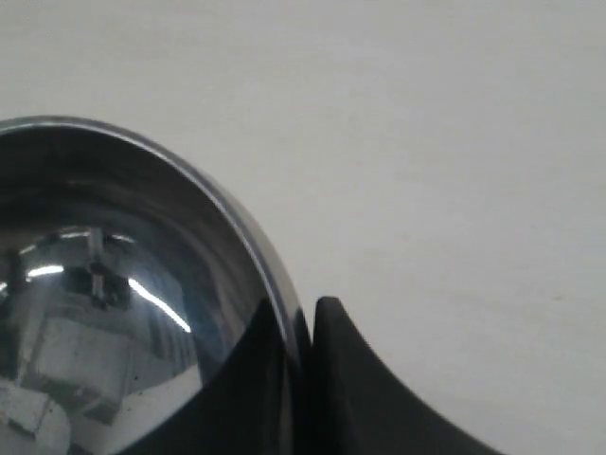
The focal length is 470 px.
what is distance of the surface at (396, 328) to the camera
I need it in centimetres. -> The surface at (396, 328) sits about 27.9cm away.
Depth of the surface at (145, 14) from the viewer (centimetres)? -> Around 40.1cm.
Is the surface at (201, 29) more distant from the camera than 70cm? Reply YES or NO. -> NO
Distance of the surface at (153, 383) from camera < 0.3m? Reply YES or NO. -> YES
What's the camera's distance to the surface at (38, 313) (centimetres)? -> Approximately 15.2cm.
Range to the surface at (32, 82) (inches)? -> Looks like 15.4in.
